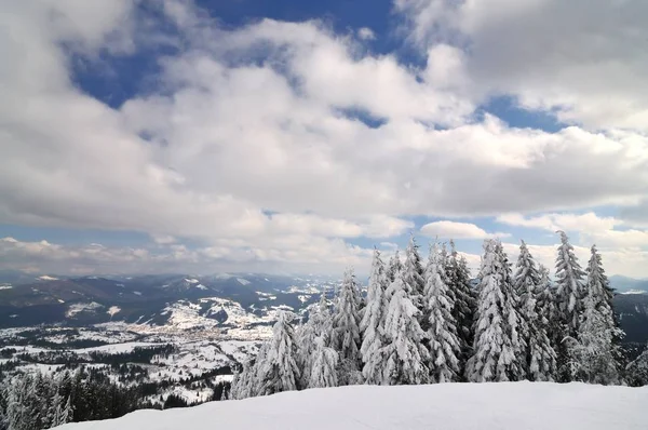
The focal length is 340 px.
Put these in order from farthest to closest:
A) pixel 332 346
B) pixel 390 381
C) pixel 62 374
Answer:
1. pixel 62 374
2. pixel 332 346
3. pixel 390 381

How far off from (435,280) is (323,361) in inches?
415

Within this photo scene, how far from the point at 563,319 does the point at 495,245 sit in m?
12.5

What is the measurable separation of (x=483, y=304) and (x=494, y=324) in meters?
1.62

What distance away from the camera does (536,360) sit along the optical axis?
82.3 feet

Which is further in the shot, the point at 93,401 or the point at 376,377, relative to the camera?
the point at 93,401

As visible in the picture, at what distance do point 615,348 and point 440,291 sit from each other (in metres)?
15.1

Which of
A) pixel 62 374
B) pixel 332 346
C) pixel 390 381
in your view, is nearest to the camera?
pixel 390 381

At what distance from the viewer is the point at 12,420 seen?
46.2 meters

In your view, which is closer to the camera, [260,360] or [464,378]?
[464,378]

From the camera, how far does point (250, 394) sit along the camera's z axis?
116 feet

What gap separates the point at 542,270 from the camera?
31.5m

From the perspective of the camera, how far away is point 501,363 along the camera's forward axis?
23500 mm

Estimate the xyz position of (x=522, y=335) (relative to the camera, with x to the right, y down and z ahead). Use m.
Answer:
(14.83, 9.01, 25.47)

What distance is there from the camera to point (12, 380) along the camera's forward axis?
5191cm

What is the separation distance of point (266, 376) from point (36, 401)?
45.4 metres

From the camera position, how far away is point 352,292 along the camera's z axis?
3036 cm

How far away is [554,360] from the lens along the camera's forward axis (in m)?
25.7

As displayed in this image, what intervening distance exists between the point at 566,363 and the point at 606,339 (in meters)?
3.51

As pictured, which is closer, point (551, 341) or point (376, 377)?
point (376, 377)

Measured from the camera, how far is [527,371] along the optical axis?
85.1ft

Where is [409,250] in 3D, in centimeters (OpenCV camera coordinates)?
(715, 292, 2834)

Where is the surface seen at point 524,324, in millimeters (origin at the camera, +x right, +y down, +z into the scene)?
(14891, 8148, 25297)
